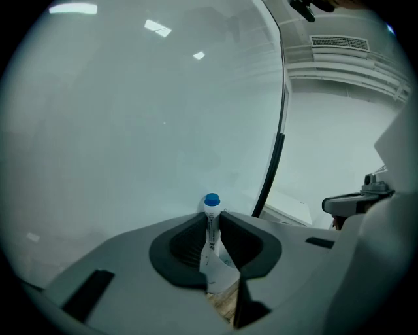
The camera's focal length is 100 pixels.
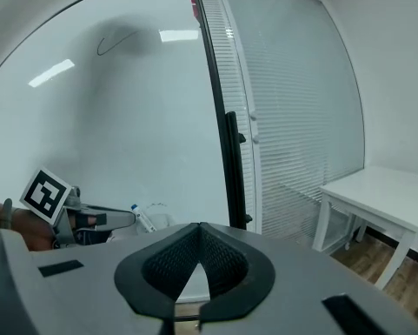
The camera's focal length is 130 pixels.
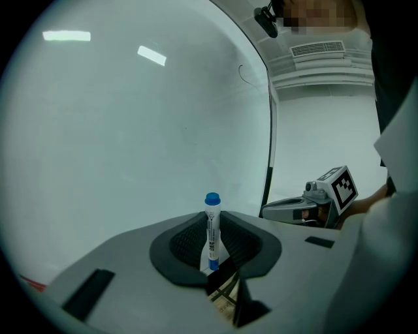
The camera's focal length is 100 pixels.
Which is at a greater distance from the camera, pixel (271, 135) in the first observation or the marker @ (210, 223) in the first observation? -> pixel (271, 135) in the first observation
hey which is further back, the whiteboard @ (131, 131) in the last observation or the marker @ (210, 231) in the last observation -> marker
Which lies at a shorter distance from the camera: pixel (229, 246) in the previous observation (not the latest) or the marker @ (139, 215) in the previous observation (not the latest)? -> pixel (229, 246) in the previous observation (not the latest)
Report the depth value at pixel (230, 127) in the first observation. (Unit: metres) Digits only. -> 0.108
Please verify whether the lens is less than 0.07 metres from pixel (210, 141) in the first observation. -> No.
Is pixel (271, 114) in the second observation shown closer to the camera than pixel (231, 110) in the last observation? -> No.
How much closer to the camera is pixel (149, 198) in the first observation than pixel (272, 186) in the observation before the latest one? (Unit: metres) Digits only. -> 0.601
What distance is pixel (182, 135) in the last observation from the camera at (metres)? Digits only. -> 0.117
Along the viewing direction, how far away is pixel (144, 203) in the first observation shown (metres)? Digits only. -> 0.068
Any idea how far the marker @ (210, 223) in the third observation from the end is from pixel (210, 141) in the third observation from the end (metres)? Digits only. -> 0.088
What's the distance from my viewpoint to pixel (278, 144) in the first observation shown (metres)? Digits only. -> 0.229
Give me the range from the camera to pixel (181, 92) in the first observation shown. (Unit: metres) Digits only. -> 0.063
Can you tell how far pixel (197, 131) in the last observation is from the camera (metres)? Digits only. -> 0.131
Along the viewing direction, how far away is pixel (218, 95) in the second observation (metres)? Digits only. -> 0.267
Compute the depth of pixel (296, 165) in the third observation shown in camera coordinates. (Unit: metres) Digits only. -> 1.499
